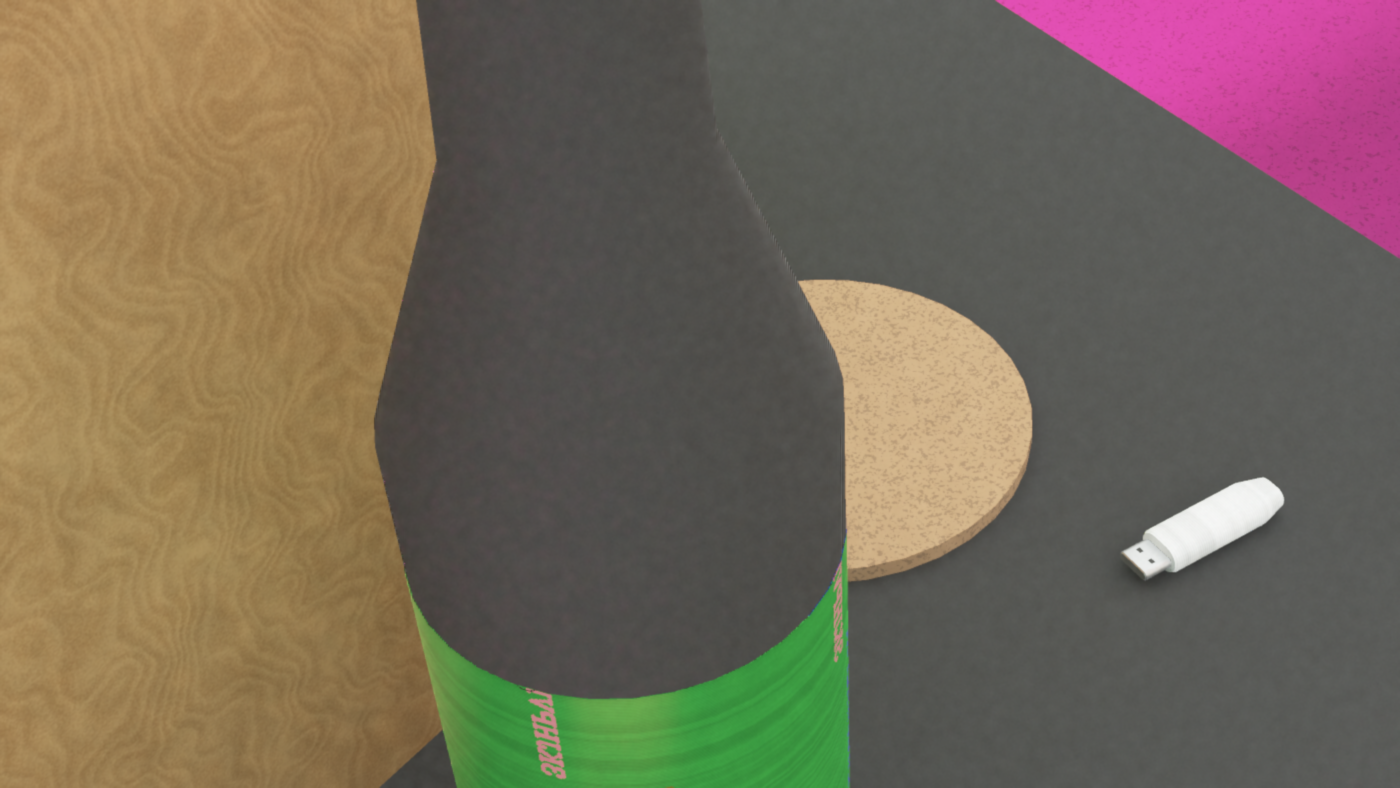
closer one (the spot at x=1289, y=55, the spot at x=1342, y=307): the spot at x=1342, y=307
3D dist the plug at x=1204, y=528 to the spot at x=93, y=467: 227 millimeters
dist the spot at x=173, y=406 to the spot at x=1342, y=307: 287 millimeters
